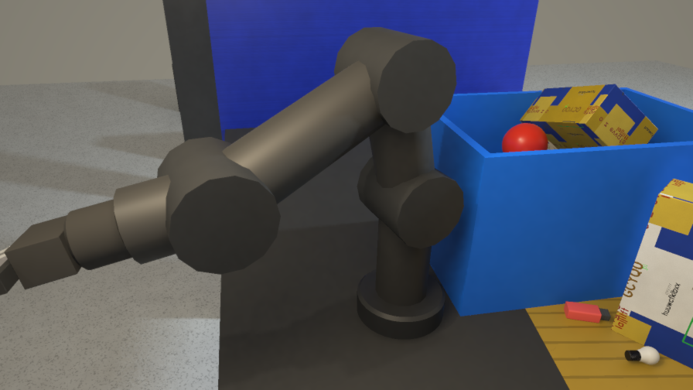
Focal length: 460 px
Input: I need to know which is nearer the camera, the box @ x=589, y=118 or the bulb @ x=643, y=355.
Output: bulb
Input: distance camera the plug @ x=585, y=312
Report lengths in millimetres. Roughly is fine. Digits only.
Output: 586
Input: Please tell me the depth of the spot at pixel x=93, y=222 as seen from the camera. Report lengths in millimetres. Roughly is fine. Digits only.
Output: 356
Input: Could you tell me how far apart the plug @ x=585, y=312 and the bulb @ x=643, y=355 really are? Report lengths in millimetres. Roughly is fine. Digits only.
Output: 79
Input: Relative to the camera, is the spot at pixel x=169, y=207 nearer than the spot at pixel x=394, y=300?
Output: Yes.
